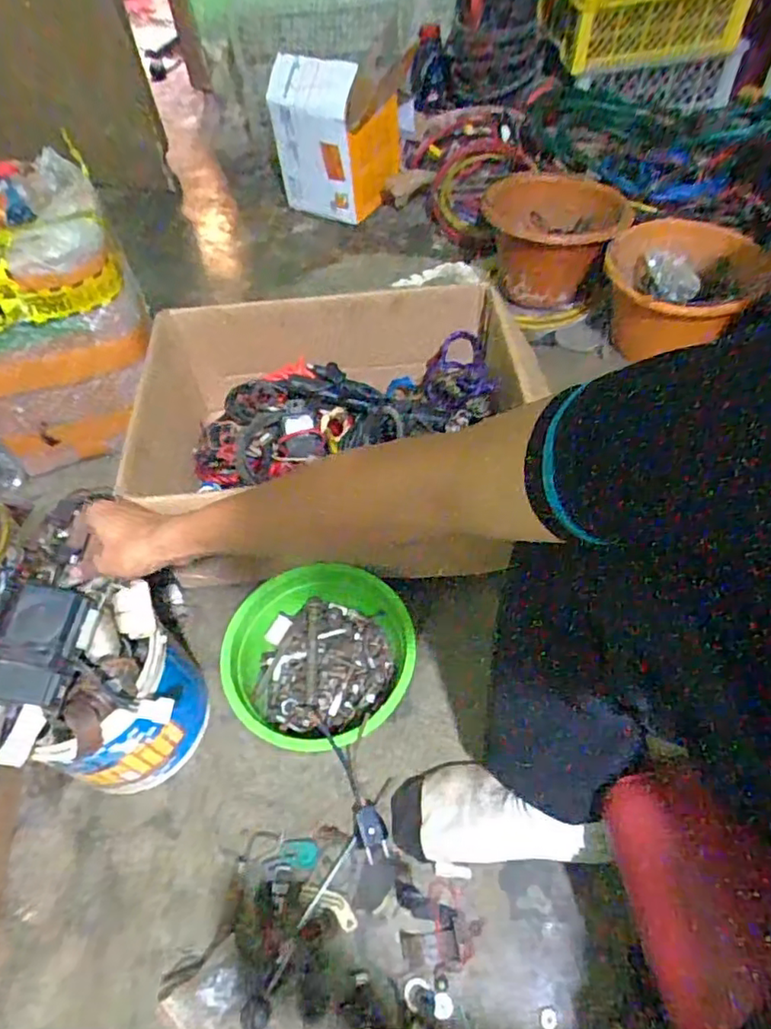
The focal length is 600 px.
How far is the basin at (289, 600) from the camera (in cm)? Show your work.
Opposite edges: (218, 658), (416, 658)
Physical size ≈ 24.5 cm
Size in the image = 416 - 218 = 198 px
Distance = focal length * physical size / size in the image = 600 * 24.5 / 198 = 74.2 cm
